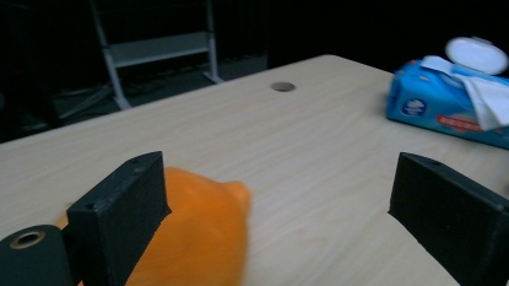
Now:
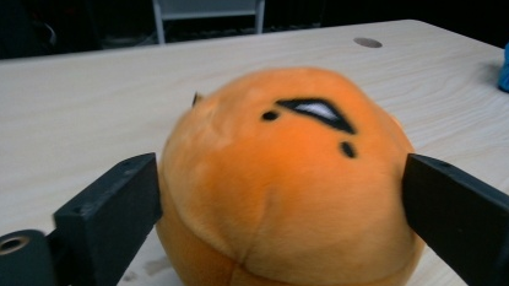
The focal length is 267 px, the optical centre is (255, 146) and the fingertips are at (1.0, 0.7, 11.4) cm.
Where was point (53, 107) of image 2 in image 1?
out of view
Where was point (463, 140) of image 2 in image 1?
[346, 176]
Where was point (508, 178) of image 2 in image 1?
[375, 207]
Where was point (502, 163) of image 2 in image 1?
[374, 194]
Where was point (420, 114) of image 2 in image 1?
[314, 156]
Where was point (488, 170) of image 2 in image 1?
[361, 202]
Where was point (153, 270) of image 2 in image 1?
out of view
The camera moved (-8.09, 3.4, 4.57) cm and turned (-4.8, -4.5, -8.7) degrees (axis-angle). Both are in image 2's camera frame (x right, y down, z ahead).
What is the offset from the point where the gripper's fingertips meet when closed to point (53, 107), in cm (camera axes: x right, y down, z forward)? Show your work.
In image 1: out of view, so can't triangulate
Depth by eye ≈ 25.5 cm
Right of the camera ≈ -19.5 cm
Down from the camera ≈ -3.8 cm
Offset = (right, down, depth) − fingertips = (-19.5, -3.8, 25.5) − (1.0, 0.7, 11.4) = (-20.5, -4.5, 14.1) cm
Between the fingers? no
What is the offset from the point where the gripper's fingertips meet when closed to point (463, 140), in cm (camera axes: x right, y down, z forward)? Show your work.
In image 1: (346, 176)
Lens distortion: small
With the camera's turn undone = (346, 176) rotated by (4.8, 4.5, 8.7) degrees = (365, 169)
Parallax in x = 365 − 463 = -98 px
Pixels from centre = 365 − 255 = 110 px
Depth = (focal length × move right − pixels from centre × move ahead) / parallax = (267 × (-8.09) − 110 × 4.57) / (-98) = (-2160.03 − 502.7) / (-98) = -2662.73 / (-98) = 27.2 cm
Right of the camera ≈ 21.4 cm
Down from the camera ≈ -0.6 cm
Offset = (right, down, depth) − fingertips = (21.4, -0.6, 27.2) − (1.0, 0.7, 11.4) = (20.4, -1.3, 15.8) cm
Between the fingers? no
